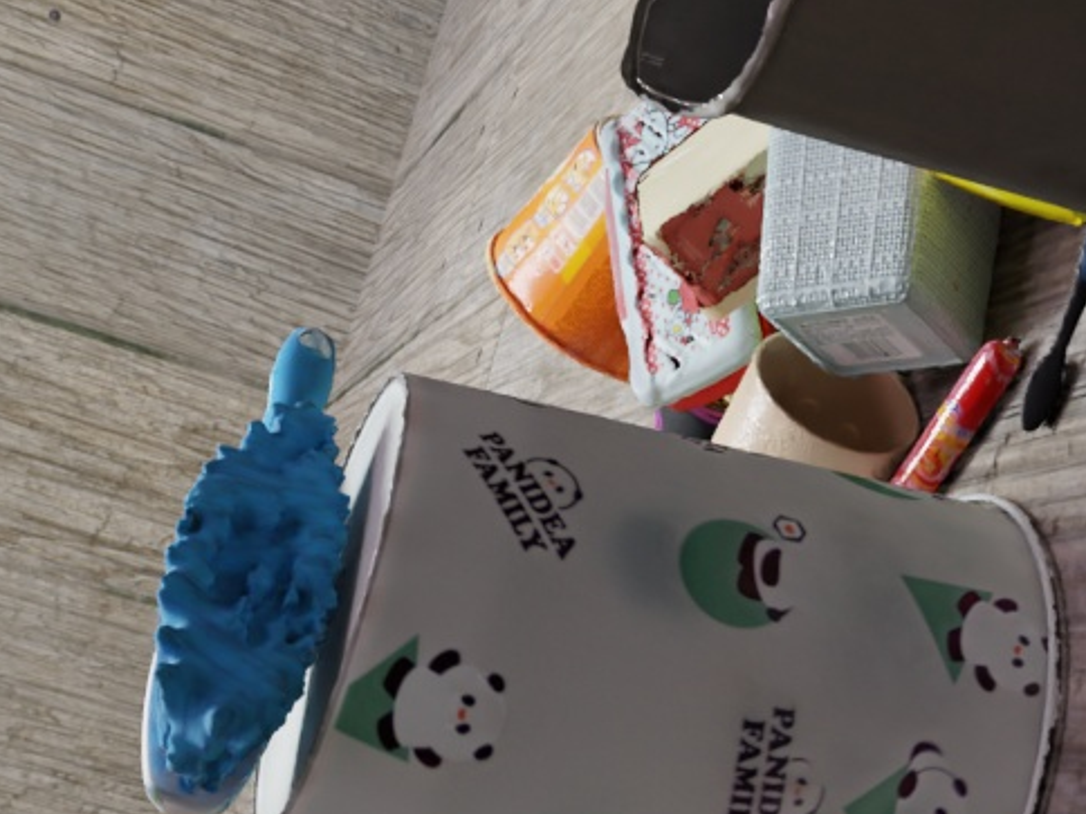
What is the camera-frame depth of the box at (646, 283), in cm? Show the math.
Edge pixels: (653, 102), (702, 408)
Physical size parallel to the image plane ~ 17.0 cm
Apparent size = sqrt((702 - 653)**2 + (408 - 102)**2) = 310 px
Focal length ~ 2060 px
Distance from the camera = focal length * physical size / apparent size = 2060 * 17.0 / 310 = 113.0 cm
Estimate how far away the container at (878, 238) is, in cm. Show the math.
Edge pixels: (853, 149), (853, 375)
Physical size parallel to the image plane ~ 10.1 cm
Apparent size = 375 - 149 = 226 px
Distance from the camera = focal length * physical size / apparent size = 2060 * 10.1 / 226 = 92.1 cm
